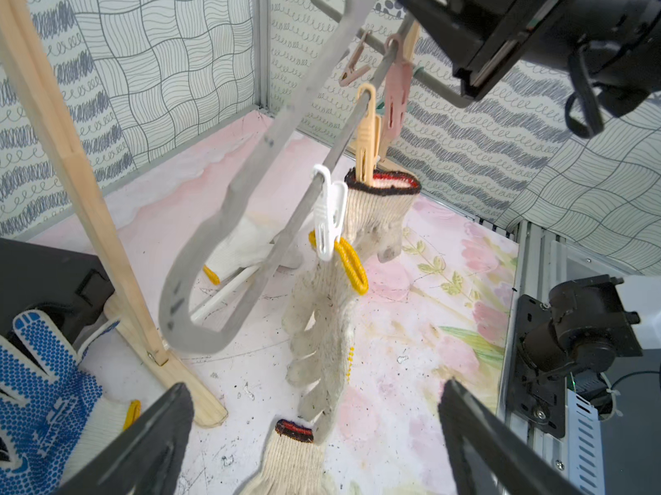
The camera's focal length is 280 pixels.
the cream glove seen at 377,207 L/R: Right
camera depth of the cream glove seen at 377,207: 23.4 cm
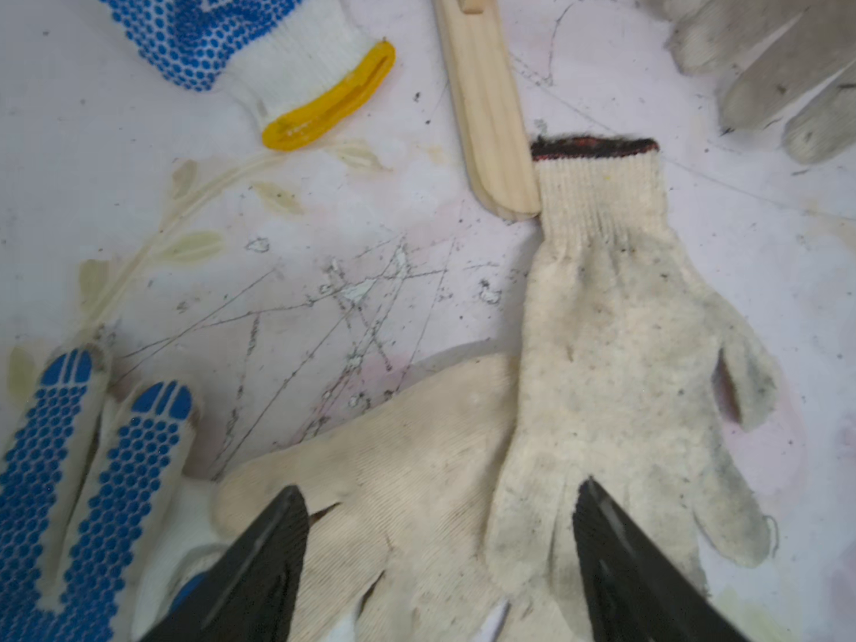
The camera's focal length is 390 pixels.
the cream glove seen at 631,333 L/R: Right
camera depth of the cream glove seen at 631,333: 18.0 cm
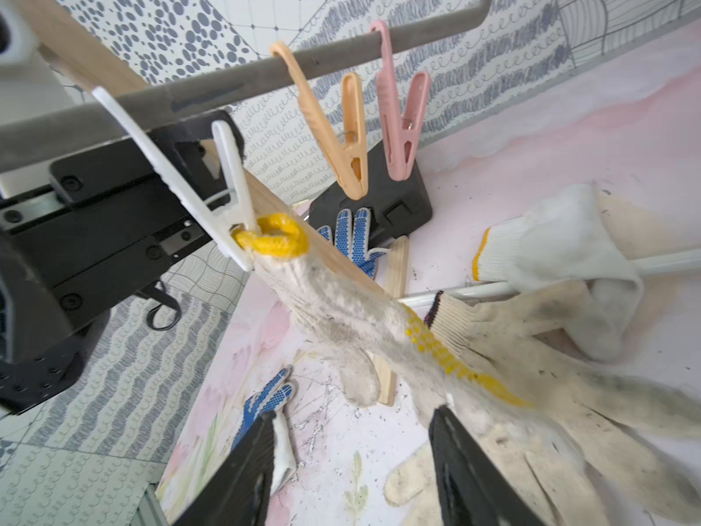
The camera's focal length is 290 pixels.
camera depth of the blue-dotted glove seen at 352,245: 46.6 cm
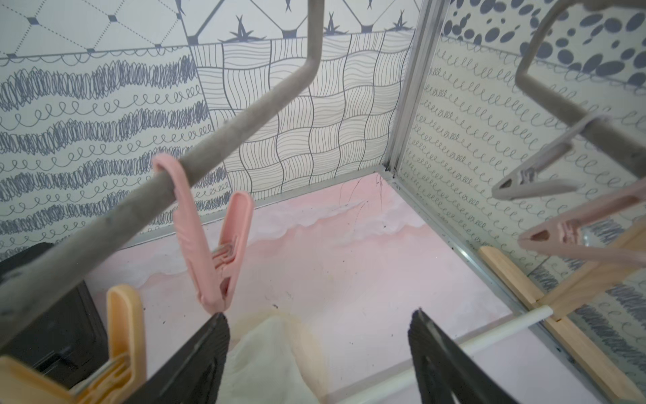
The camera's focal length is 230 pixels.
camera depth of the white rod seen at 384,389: 26.1 cm
